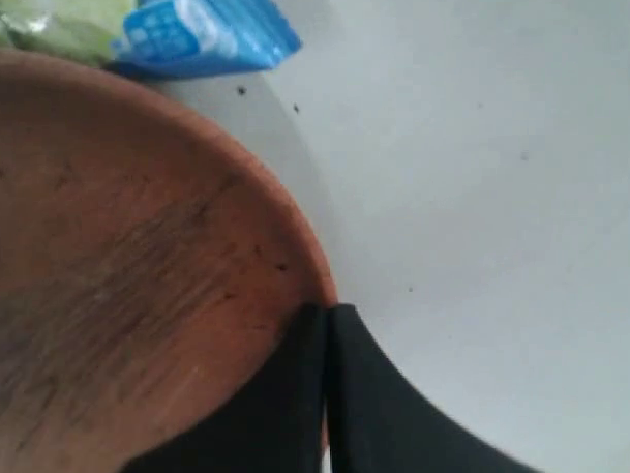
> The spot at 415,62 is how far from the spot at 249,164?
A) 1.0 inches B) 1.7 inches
B) 1.7 inches
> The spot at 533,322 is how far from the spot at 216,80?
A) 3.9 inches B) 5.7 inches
A) 3.9 inches
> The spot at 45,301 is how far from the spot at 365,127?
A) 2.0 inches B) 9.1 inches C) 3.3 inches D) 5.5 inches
C) 3.3 inches
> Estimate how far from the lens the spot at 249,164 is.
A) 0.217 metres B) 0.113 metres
B) 0.113 metres
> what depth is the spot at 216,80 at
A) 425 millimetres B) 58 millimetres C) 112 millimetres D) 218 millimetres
C) 112 millimetres
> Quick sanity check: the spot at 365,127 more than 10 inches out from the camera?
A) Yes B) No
B) No
